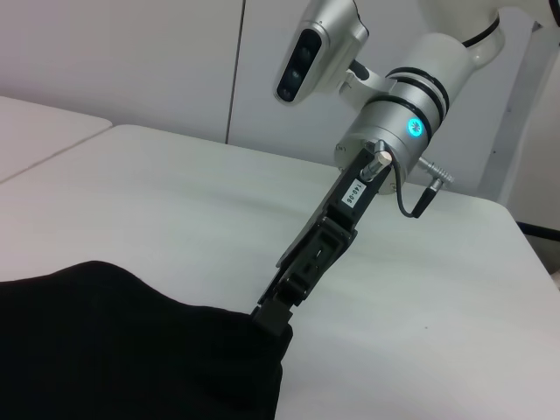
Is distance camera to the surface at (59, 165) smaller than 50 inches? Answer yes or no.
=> yes
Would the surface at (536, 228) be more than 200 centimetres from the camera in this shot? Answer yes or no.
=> yes
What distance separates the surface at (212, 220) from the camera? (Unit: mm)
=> approx. 566 millimetres
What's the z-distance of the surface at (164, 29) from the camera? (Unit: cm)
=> approx. 79.3 centimetres
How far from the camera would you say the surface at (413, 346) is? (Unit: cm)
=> approx. 41.7 centimetres
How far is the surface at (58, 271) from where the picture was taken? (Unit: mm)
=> approx. 417 millimetres
